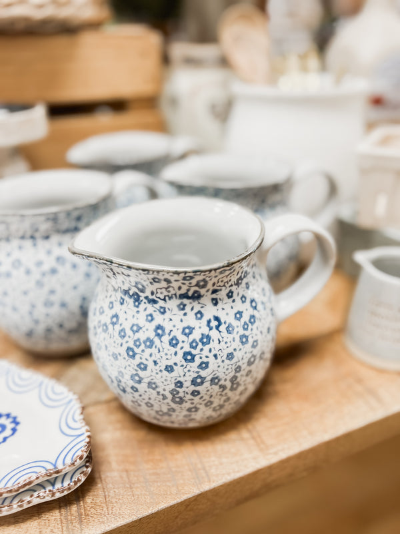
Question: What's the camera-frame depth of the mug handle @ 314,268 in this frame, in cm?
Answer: 44.3 centimetres

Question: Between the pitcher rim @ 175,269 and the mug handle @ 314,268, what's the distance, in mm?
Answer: 123 millimetres

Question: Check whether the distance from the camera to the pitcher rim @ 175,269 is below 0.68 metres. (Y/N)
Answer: Y

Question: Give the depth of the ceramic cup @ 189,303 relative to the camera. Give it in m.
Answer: 0.369 metres

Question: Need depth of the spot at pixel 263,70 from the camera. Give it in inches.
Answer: 23.2 inches

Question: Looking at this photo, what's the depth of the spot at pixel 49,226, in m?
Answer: 0.423 metres

